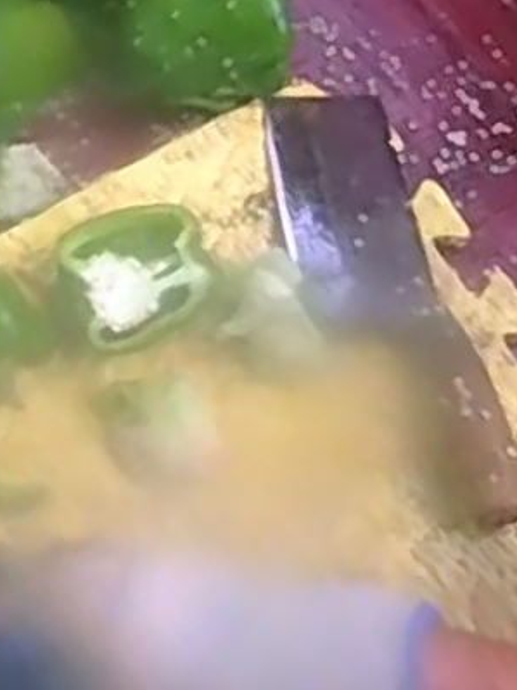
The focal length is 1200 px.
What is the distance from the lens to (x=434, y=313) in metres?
0.540

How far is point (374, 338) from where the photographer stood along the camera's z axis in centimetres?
52.1

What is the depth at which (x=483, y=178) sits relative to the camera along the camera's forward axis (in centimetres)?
60.9

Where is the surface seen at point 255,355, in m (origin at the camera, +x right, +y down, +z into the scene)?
(-0.002, 0.004, 0.531)

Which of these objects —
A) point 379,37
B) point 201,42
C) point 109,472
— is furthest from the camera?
point 379,37

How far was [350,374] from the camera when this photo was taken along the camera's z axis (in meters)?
0.525

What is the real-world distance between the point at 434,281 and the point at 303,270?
0.066m

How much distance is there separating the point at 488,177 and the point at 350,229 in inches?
3.59

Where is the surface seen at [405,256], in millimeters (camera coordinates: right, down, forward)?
(67, -41, 563)

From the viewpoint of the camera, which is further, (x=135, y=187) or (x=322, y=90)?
(x=322, y=90)

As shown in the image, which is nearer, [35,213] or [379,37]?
[35,213]

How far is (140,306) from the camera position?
515mm

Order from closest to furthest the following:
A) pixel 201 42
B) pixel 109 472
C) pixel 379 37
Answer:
pixel 109 472
pixel 201 42
pixel 379 37

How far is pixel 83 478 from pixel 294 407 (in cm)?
9.6

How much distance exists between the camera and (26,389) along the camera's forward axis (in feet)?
1.726

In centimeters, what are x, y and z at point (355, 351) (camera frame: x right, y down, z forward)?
(4.1, 0.3, 52.3)

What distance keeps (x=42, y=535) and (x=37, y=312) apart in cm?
10.0

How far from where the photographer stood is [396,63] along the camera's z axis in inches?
24.77

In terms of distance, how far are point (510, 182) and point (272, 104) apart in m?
0.125

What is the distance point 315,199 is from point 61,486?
180 millimetres

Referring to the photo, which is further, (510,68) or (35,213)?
(510,68)

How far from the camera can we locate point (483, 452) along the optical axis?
0.511m

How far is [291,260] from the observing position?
1.782 feet
